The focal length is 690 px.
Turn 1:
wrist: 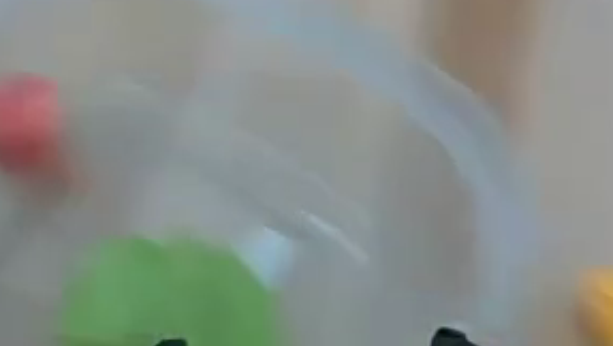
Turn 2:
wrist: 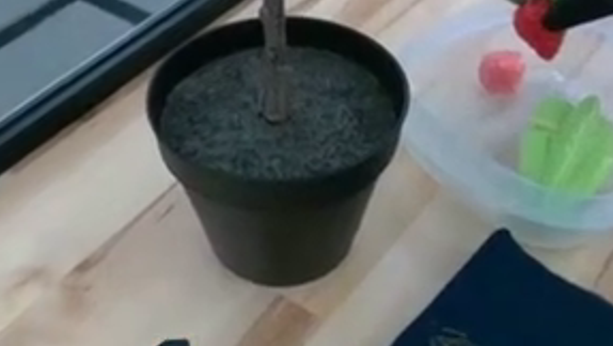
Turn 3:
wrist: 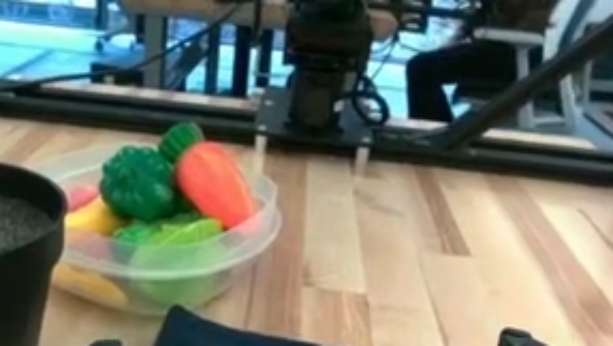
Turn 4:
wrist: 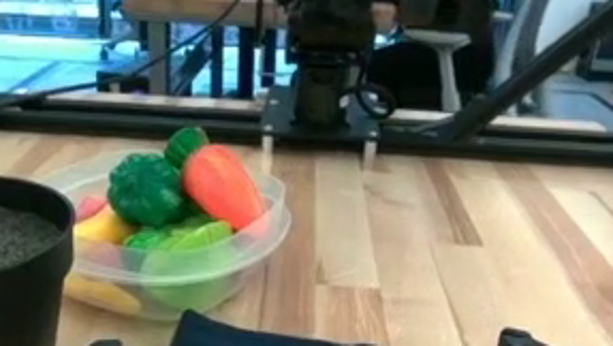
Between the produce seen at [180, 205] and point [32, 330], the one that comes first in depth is point [32, 330].
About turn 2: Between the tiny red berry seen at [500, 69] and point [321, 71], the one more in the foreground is point [321, 71].
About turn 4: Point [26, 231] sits 32 cm from the camera.
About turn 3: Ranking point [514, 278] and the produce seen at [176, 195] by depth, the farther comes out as point [514, 278].
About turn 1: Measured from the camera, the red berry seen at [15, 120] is 19 cm away.
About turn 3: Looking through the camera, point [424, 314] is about 46 cm away.
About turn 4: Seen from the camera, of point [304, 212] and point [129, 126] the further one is point [129, 126].
